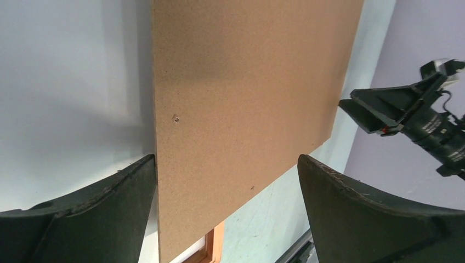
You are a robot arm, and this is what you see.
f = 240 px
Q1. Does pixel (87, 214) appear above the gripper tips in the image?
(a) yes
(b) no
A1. (b) no

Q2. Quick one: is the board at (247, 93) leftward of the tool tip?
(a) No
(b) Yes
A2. (a) No

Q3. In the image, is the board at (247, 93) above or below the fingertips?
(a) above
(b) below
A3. (a) above

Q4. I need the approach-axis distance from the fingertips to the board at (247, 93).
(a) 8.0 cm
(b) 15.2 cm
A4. (a) 8.0 cm

